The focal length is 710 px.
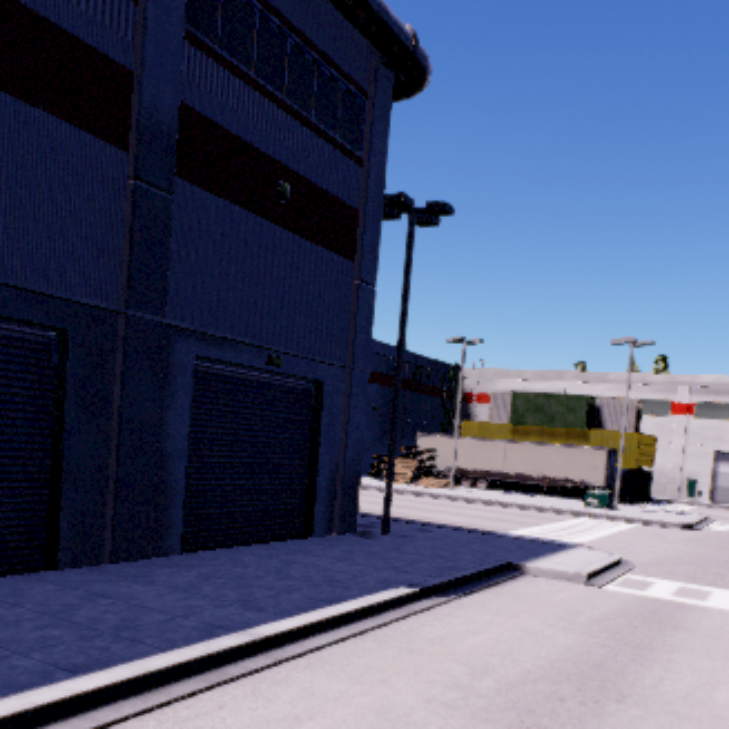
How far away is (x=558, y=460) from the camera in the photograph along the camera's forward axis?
51097 mm

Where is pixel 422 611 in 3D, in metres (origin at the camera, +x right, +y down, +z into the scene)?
(1.09, 4.66, 12.74)

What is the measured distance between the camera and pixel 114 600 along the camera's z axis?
11.0 m

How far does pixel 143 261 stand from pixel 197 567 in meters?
6.10

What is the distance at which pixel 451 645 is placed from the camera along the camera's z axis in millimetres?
10659

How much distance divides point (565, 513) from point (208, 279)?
26.9 metres

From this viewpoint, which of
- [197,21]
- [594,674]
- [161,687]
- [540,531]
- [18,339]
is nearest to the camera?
[161,687]

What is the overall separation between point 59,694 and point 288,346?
12.6m

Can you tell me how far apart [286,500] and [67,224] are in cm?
896

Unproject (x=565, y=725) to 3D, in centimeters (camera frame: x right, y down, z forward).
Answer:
(235, 422, 762)

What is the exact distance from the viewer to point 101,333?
14112mm

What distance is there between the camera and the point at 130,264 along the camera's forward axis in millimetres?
14502

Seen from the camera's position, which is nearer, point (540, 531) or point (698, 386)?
point (540, 531)

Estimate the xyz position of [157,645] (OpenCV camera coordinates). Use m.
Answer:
(-2.67, 3.64, 8.86)

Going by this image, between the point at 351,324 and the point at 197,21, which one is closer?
the point at 197,21

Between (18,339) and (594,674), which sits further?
(18,339)

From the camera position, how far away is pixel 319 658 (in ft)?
31.3

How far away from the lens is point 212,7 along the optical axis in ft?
55.7

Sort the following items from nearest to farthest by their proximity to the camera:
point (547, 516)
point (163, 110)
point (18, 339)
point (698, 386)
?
1. point (18, 339)
2. point (163, 110)
3. point (547, 516)
4. point (698, 386)

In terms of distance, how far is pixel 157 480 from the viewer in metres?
15.1

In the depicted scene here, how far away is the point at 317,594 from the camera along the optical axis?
1249cm

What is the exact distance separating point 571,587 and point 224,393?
9579mm

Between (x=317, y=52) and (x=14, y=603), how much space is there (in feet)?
50.2
